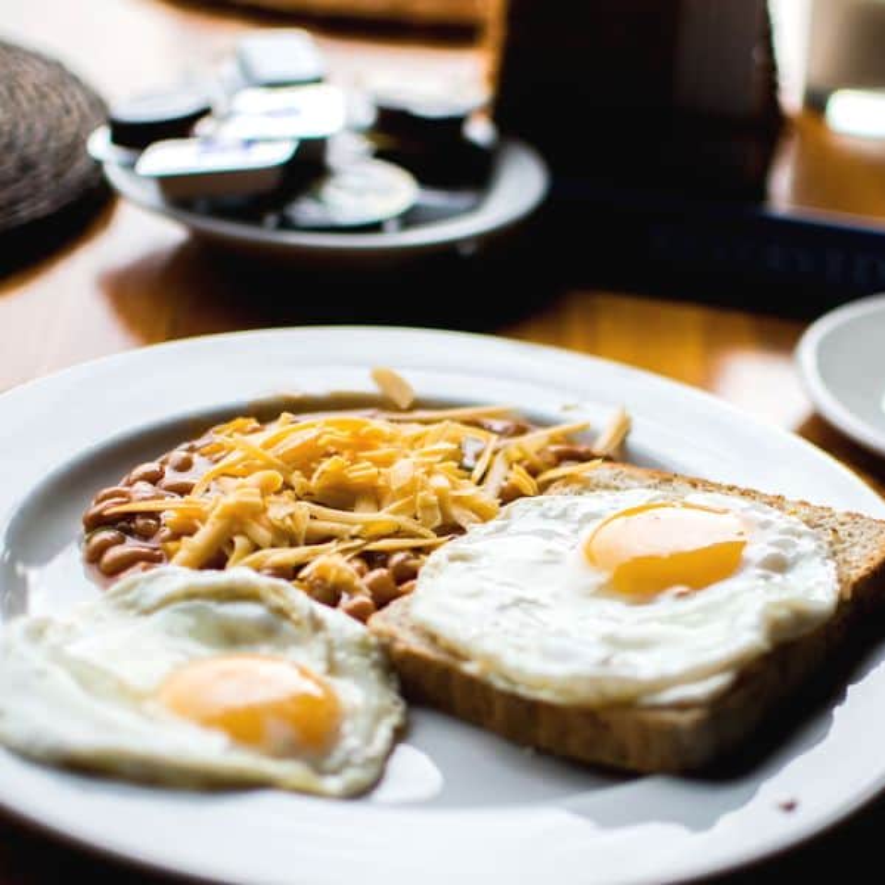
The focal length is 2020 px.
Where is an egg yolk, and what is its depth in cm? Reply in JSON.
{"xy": [257, 702], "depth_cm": 45.1}
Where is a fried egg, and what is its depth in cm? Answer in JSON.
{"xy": [624, 592], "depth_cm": 49.7}
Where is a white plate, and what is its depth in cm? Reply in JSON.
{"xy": [391, 245], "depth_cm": 67.7}
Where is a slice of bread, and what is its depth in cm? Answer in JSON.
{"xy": [665, 722], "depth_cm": 45.4}
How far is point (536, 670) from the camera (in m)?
0.466
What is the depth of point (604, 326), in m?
0.726
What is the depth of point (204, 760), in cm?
43.7
